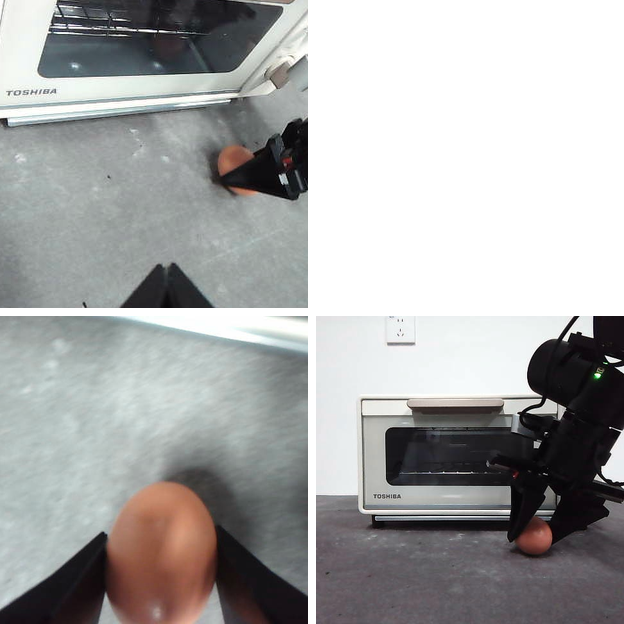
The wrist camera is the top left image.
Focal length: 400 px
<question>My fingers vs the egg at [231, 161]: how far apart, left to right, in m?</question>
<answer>The side offset from the fingertips to the egg at [231, 161] works out to 0.068 m right.</answer>
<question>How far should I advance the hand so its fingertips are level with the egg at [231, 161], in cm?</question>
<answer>The approach-axis offset between the TCP and the egg at [231, 161] is 31.1 cm.</answer>
